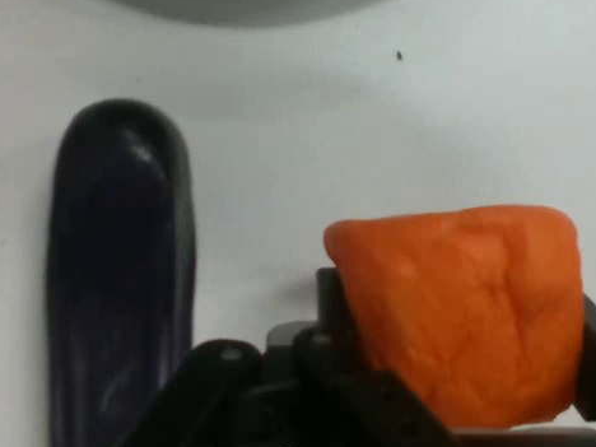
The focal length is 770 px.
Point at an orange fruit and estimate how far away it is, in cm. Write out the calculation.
Pixel: (460, 308)
Edge pixels: (358, 331), (582, 308)
Apparent size = sqrt((582 - 358)**2 + (331 - 308)**2) = 225 px
Actual size ~ 4.3 cm
Distance = focal length * actual size / apparent size = 770 * 4.3 / 225 = 14.7 cm
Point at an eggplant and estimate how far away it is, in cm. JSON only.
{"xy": [122, 270], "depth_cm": 20.8}
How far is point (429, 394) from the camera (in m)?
0.135
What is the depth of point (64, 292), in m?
0.209
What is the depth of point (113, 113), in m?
0.216
